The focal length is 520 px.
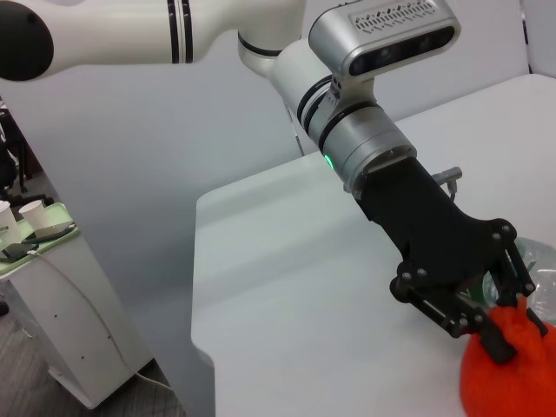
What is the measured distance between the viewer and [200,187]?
2.940 feet

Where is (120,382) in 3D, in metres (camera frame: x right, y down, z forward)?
(-0.549, 0.580, 1.780)

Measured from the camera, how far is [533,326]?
0.346 metres

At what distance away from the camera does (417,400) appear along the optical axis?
376mm

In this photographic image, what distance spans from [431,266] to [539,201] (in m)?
0.253

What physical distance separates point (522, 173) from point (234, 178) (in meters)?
0.464

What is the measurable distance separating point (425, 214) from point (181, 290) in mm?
682

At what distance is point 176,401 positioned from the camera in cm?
167.2

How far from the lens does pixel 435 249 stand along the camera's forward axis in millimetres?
361

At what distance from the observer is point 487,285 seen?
0.400 meters

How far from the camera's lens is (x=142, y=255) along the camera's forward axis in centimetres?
92.8

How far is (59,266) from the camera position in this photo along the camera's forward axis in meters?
1.589

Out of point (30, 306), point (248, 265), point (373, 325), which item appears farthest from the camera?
point (30, 306)

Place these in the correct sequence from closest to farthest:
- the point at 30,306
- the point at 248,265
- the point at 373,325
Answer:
the point at 373,325, the point at 248,265, the point at 30,306

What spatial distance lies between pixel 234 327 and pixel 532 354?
11.21 inches

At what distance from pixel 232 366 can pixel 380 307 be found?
145 mm

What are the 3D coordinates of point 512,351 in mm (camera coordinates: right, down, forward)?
(145, 90, 337)

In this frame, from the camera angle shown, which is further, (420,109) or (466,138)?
(420,109)

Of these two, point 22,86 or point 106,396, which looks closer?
point 22,86

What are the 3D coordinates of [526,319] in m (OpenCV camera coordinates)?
(0.160, 0.072, 0.350)

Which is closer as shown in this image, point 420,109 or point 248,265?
point 248,265

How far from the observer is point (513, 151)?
0.659 metres

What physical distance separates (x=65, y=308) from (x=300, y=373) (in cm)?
137.8
